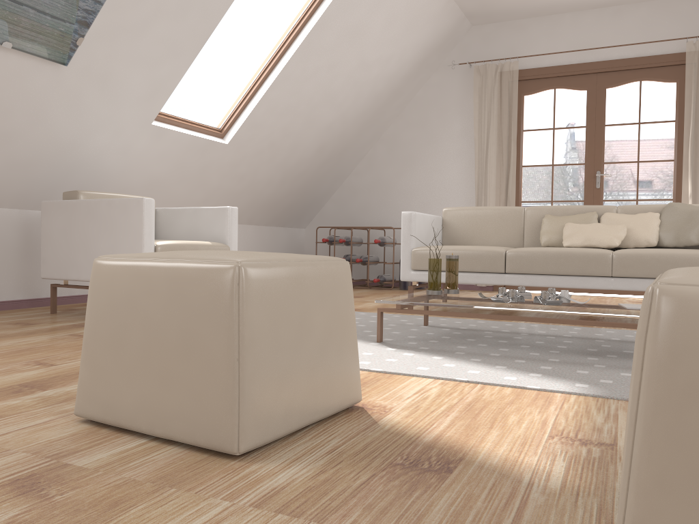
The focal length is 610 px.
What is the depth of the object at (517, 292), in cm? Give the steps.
Edge pixels: (506, 293), (531, 293)
True size ≈ 11.6 cm
Size in the image = 531 - 506 = 25 px
Depth = focal length × true size / size in the image = 610 × 11.6 / 25 = 283.0 cm
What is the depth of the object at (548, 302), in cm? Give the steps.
Edge pixels: (534, 299), (563, 301)
True size ≈ 11.8 cm
Size in the image = √((563 - 534)² + (301 - 299)²) = 29 px
Depth = focal length × true size / size in the image = 610 × 11.8 / 29 = 248.2 cm
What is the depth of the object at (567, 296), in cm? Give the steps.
Edge pixels: (560, 291), (588, 302)
True size ≈ 12.5 cm
Size in the image = √((588 - 560)² + (302 - 291)²) = 30 px
Depth = focal length × true size / size in the image = 610 × 12.5 / 30 = 254.2 cm
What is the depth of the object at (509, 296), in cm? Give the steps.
Edge pixels: (489, 297), (525, 300)
True size ≈ 14.9 cm
Size in the image = √((525 - 489)² + (300 - 297)²) = 36 px
Depth = focal length × true size / size in the image = 610 × 14.9 / 36 = 252.5 cm
